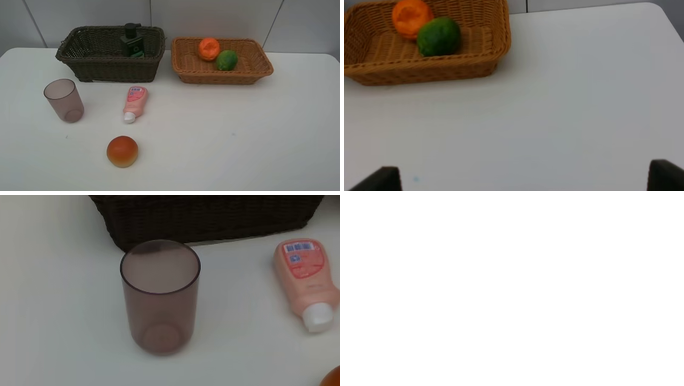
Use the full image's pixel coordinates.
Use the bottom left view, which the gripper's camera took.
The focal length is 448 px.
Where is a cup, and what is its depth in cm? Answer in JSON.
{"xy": [161, 296], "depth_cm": 35.7}
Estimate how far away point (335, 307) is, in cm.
44.7
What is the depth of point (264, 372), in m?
0.421
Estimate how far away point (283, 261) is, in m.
0.468
